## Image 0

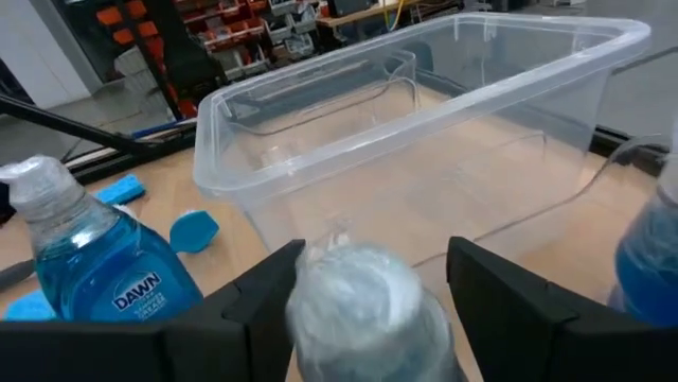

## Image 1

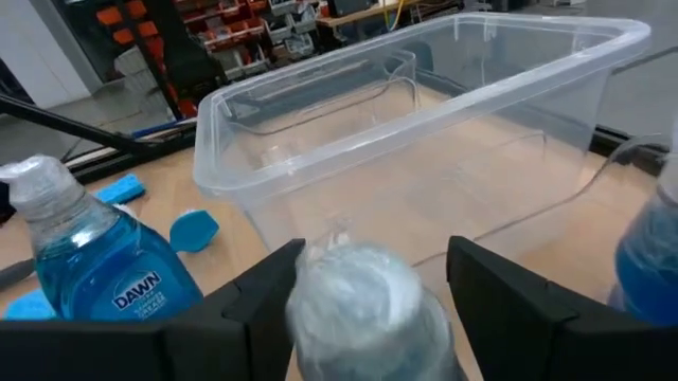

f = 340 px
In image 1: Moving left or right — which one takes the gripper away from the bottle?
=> right
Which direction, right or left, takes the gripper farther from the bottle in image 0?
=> right
